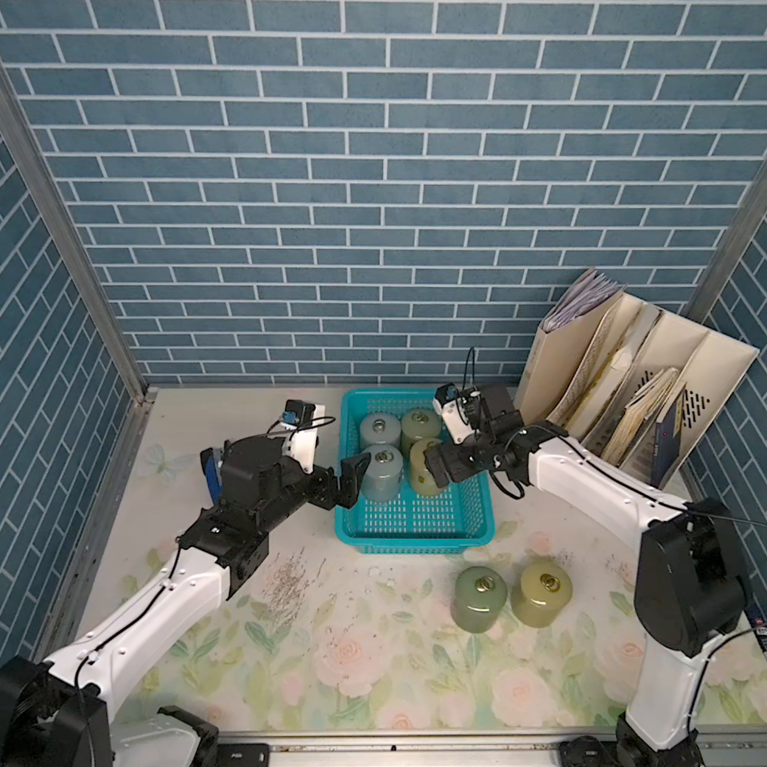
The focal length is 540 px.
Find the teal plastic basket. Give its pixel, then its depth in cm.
(354, 406), 108.7 cm
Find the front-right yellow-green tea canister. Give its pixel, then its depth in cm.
(541, 594), 83.9 cm
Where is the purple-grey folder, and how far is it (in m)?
(594, 287), 0.991 m
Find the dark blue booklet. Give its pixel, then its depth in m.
(667, 449), 0.978 m
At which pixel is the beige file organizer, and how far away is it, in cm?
(633, 382), 109.5 cm
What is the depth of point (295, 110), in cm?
82.7
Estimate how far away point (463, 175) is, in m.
0.91
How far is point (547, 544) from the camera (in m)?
0.99
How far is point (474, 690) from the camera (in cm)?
82.8
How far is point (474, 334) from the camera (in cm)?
116.4
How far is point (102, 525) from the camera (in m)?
1.03
